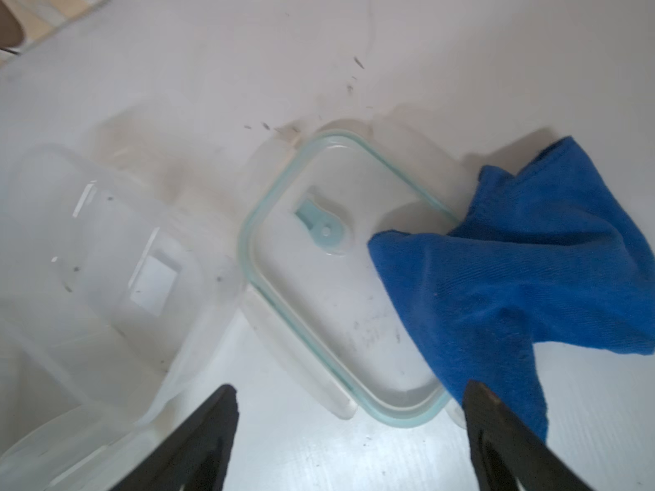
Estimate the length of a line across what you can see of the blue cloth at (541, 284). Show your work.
Physical span ≈ 16.2 cm
Opposite edges: (425, 359), (635, 225)
Apparent span = √((635 − 425)² + (359 − 225)²) = 249 px
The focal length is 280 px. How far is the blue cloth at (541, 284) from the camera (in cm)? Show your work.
Distance from the camera = focal length × physical span ÷ apparent span = 280 × 16.2 ÷ 249 = 18.2 cm
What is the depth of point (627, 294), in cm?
16.9
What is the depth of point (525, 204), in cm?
19.4
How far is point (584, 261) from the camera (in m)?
0.171
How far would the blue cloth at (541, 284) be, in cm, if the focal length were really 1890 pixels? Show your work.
Distance from the camera = focal length × physical span ÷ apparent span = 1890 × 16.2 ÷ 249 = 123.0 cm
